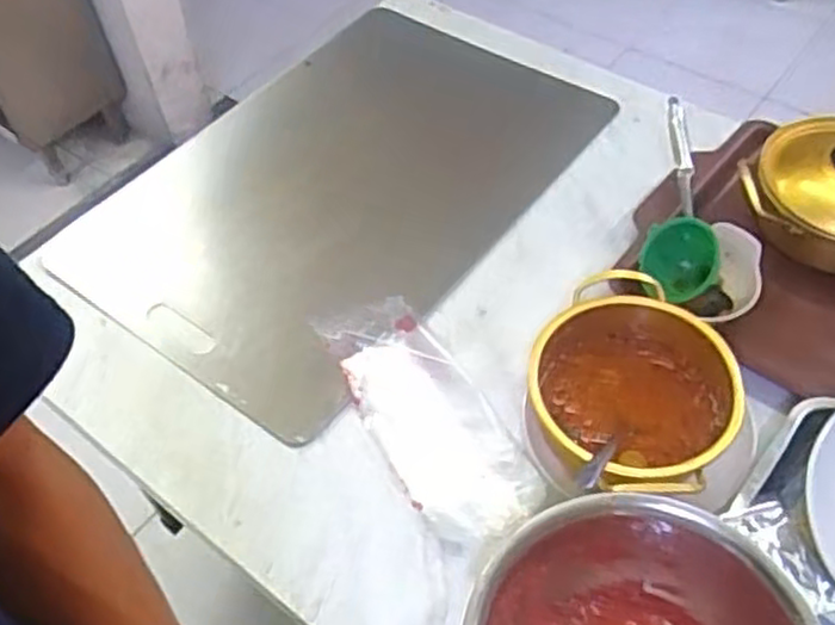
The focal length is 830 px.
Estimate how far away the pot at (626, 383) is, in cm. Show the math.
Edge pixels: (526, 386), (744, 386)
True size: about 18.9 cm
Size in the image = 744 - 526 = 218 px
Depth = focal length * true size / size in the image = 830 * 18.9 / 218 = 72.0 cm
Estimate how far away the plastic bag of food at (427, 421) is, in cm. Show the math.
Edge pixels: (347, 310), (507, 531)
True size: about 24.9 cm
Size in the image = sqrt((507 - 347)^2 + (531 - 310)^2) = 273 px
Depth = focal length * true size / size in the image = 830 * 24.9 / 273 = 75.7 cm
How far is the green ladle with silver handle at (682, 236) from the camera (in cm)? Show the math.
Edge pixels: (682, 106), (668, 301)
True size: about 19.6 cm
Size in the image = sqrt((682 - 668)^2 + (301 - 106)^2) = 196 px
Depth = focal length * true size / size in the image = 830 * 19.6 / 196 = 83.0 cm
